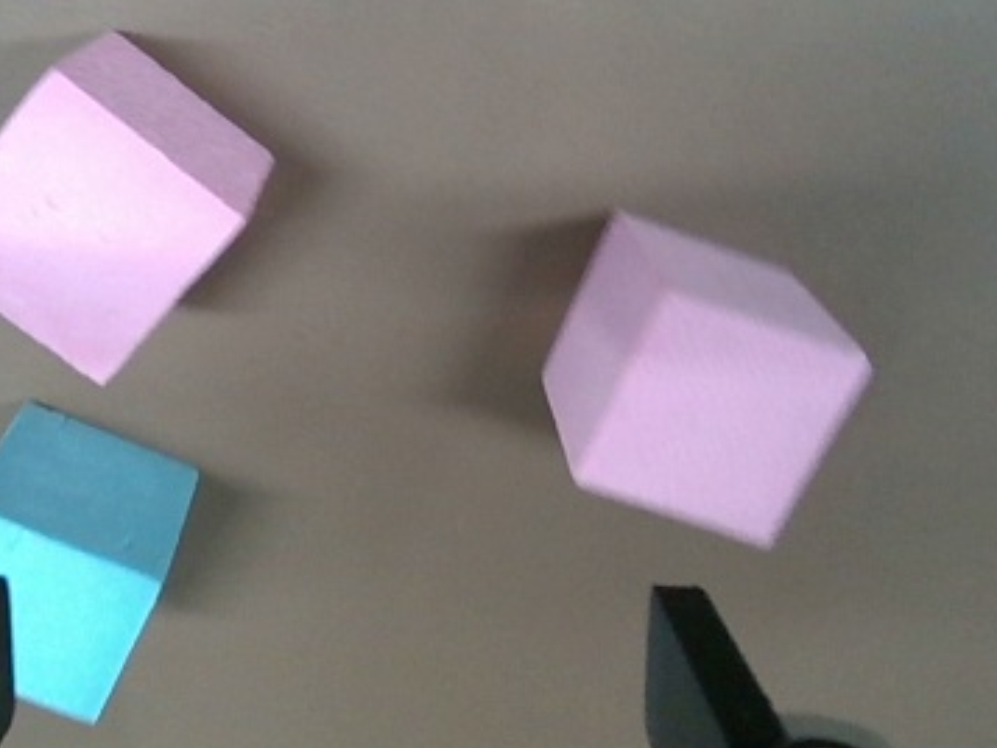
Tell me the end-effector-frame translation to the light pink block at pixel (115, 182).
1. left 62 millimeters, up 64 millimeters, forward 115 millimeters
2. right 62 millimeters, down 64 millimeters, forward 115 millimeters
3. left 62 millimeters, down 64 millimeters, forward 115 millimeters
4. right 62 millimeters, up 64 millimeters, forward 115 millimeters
1
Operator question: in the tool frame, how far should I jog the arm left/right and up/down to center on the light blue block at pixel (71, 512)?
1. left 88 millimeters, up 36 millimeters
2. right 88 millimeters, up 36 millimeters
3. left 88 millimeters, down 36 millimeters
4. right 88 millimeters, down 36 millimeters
3
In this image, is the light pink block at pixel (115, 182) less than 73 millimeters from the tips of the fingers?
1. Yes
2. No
2
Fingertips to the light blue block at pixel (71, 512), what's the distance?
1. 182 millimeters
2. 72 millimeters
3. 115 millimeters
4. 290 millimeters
1
